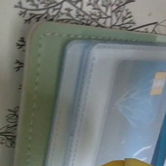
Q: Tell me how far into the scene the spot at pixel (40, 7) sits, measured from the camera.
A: approximately 8.2 centimeters
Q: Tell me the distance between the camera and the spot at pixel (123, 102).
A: approximately 10.6 centimeters
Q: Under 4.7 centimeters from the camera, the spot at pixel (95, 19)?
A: no
